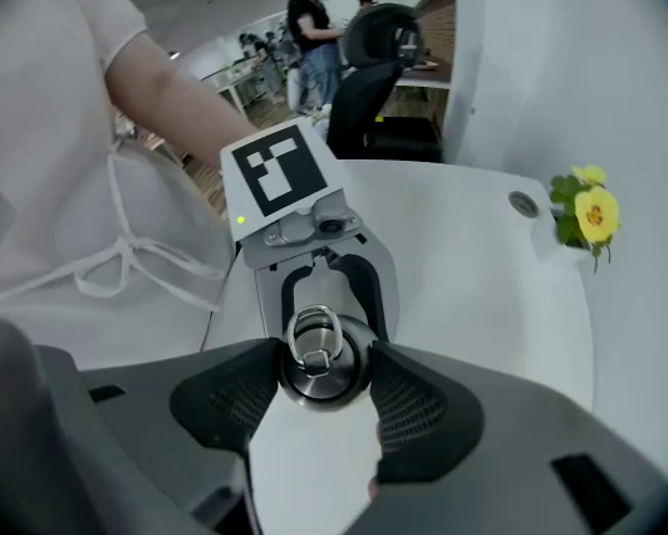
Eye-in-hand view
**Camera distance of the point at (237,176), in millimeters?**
106

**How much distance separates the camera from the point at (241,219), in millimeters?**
114

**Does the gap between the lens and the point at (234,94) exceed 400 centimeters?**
no

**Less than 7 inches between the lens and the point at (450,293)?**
no

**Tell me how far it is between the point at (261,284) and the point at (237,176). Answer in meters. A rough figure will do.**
0.08

